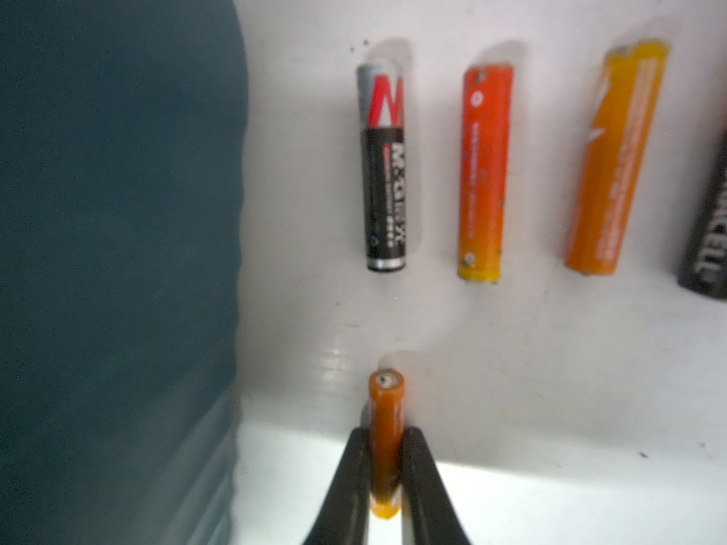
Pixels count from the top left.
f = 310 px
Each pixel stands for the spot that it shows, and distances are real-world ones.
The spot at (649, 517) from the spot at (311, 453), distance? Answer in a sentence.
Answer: It's about 10.5 centimeters.
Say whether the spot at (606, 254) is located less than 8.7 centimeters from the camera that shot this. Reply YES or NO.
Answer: YES
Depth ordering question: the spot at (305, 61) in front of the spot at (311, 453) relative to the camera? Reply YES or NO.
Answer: YES
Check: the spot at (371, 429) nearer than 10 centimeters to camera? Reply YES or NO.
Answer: YES
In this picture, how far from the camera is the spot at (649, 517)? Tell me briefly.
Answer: 8.9 centimeters.
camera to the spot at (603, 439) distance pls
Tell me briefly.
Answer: Close to 8.4 centimeters.
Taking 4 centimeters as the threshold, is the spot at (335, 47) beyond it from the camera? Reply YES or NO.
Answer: YES
